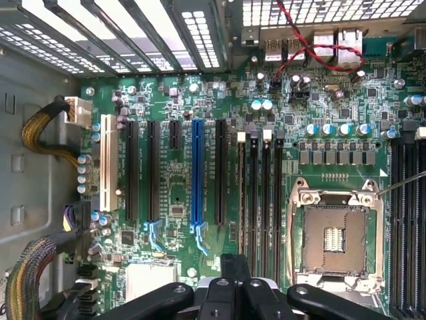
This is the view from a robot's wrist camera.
Question: how wide the empty CPU socket at [333, 236] is?
Options: 0.6 cm | 1.2 cm | 2.4 cm | 4.9 cm
Answer: 4.9 cm

Question: How far would I have to move to get from the motherboard at [174, 193] to the empty CPU socket at [333, 236] in a straight line?
Options: 14.2 cm | 9.7 cm
Answer: 14.2 cm

